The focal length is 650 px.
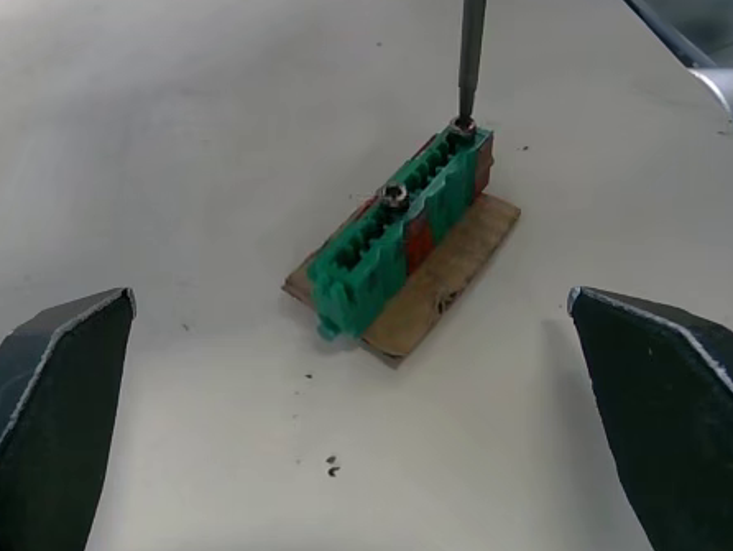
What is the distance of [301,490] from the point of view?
0.341 feet

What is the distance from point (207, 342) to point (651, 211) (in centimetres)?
9.0

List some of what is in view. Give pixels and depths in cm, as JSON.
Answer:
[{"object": "small green plastic block", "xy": [405, 222], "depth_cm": 11.2}]

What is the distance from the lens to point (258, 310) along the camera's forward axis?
0.12 meters

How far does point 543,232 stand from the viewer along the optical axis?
0.13 metres

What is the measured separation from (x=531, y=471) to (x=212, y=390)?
0.06 meters

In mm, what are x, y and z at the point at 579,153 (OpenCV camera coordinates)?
(45, -26, 141)

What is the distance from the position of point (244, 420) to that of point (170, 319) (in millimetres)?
27

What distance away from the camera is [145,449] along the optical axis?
10.9 centimetres

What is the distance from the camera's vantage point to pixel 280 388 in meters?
0.12

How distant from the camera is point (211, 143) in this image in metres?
0.15

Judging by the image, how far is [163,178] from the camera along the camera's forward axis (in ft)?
0.48

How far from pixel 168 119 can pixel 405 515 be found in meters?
0.11

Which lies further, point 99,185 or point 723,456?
point 99,185

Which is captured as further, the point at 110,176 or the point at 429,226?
the point at 110,176

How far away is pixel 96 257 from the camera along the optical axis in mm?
135

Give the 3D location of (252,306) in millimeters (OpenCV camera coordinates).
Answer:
(-23, 6, 125)

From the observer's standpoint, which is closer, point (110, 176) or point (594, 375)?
point (594, 375)
